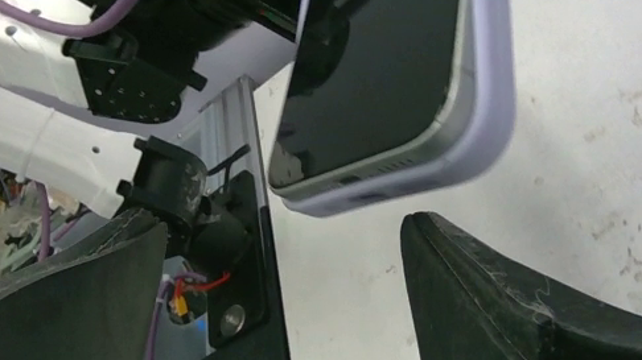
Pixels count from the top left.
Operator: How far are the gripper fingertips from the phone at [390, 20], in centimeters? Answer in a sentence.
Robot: The phone at [390, 20] is located 5.9 centimeters from the end effector's fingertips.
